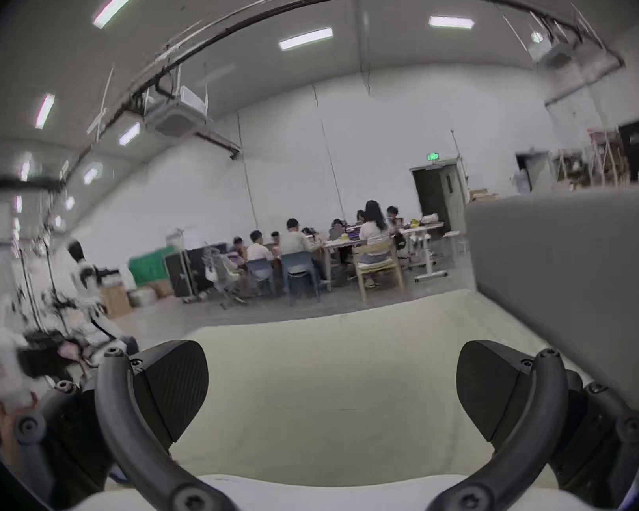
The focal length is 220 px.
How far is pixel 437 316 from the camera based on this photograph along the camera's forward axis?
929mm

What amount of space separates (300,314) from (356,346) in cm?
219.2

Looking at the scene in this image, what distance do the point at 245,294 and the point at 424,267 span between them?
327.3cm

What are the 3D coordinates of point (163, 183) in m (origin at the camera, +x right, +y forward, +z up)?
(-5.880, 6.847, 2.584)

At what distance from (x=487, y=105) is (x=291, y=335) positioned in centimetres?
754.7

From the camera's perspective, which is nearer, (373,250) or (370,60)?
(373,250)

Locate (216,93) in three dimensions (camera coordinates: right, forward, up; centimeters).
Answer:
(-278.4, 445.3, 416.5)

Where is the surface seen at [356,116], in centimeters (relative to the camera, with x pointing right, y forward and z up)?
(97.1, 528.8, 376.6)

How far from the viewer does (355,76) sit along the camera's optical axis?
503.8 centimetres

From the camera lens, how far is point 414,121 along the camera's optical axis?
16.280 feet

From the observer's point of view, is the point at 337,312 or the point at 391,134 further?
the point at 391,134

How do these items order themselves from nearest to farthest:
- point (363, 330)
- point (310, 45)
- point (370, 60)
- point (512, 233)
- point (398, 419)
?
point (398, 419)
point (512, 233)
point (363, 330)
point (310, 45)
point (370, 60)

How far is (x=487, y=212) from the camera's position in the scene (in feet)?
2.831

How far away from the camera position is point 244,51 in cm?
334.3

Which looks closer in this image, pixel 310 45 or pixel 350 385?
pixel 350 385

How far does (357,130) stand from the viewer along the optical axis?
5359 millimetres

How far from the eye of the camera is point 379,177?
17.963 ft

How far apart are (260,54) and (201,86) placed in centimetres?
165.3

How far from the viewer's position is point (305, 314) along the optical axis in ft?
9.704

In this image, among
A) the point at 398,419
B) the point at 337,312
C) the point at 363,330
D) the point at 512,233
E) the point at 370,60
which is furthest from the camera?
the point at 370,60

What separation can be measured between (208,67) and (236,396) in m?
5.815

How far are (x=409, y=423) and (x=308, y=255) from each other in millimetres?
2846

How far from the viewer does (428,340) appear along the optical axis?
2.575ft
